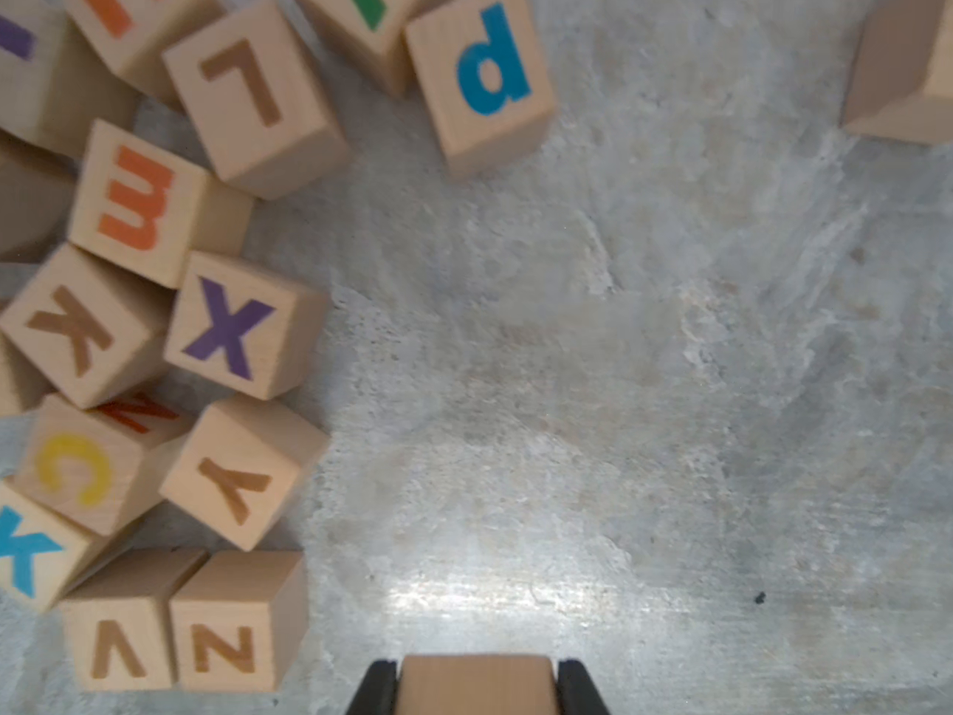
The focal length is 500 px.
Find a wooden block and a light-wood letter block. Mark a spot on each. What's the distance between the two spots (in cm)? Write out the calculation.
Wooden block: at (475, 46), depth ≈ 11.7 cm
Light-wood letter block: at (243, 67), depth ≈ 11.7 cm
Difference across the image ≈ 5.5 cm
Depth difference = 11.7 − 11.7 = 0.0 cm
Total distance = √(difference across the image² + depth difference²) = √(5.5² + 0.0²) = 5.5 cm
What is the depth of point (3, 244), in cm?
14.2
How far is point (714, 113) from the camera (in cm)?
14.6
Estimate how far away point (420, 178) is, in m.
0.150
